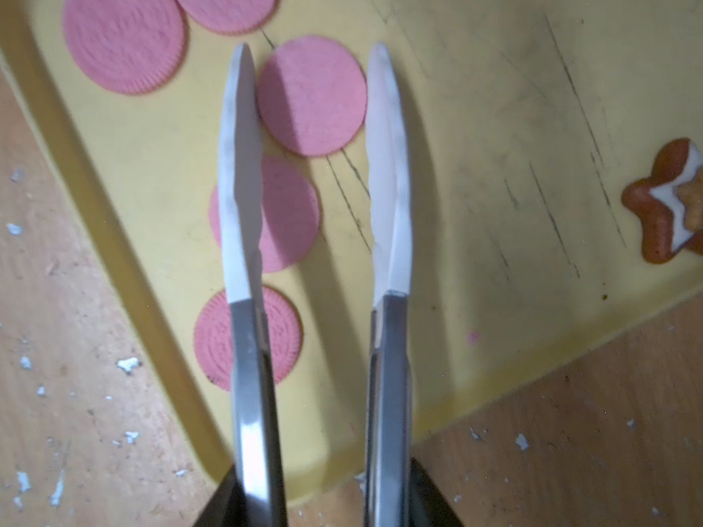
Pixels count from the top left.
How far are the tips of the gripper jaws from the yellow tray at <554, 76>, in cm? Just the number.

17.7

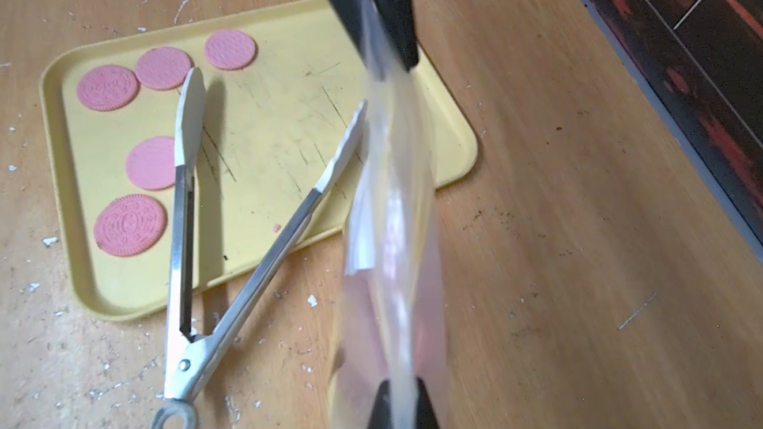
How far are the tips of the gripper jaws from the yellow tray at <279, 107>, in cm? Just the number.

28.1

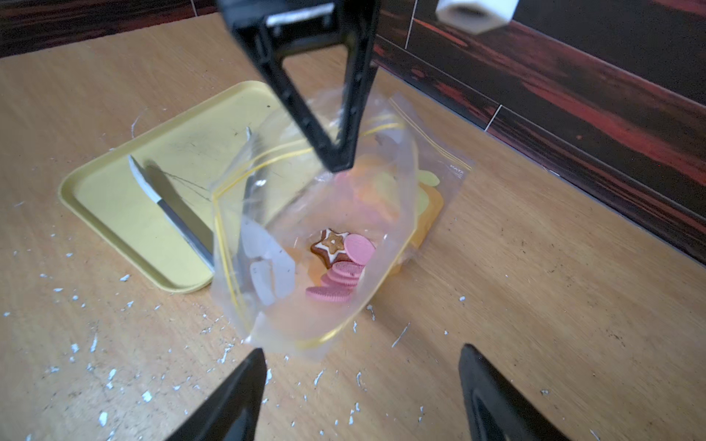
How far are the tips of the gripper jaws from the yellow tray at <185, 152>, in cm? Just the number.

37.3

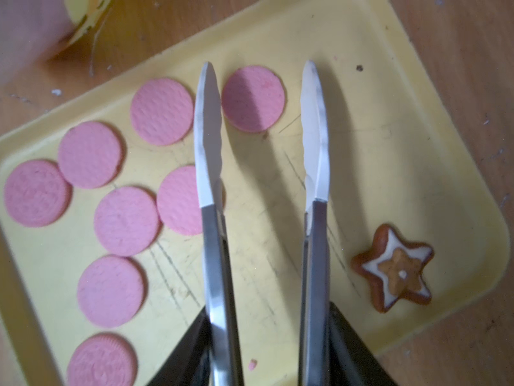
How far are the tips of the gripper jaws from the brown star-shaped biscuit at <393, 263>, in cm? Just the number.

8.7

